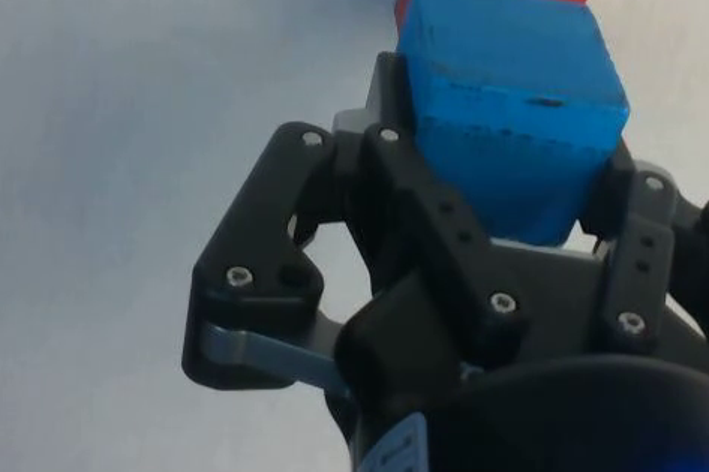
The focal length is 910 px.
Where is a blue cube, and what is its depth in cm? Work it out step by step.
Position in the image: (520, 108)
Opposite edges: (413, 97), (619, 135)
Size in pixels = √((619 − 413)² + (135 − 97)²) = 209 px
Physical size ≈ 4.5 cm
Distance = focal length × physical size / size in pixels = 910 × 4.5 / 209 = 19.6 cm
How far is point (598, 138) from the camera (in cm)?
19.6
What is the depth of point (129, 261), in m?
0.412
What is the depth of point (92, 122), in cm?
36.4
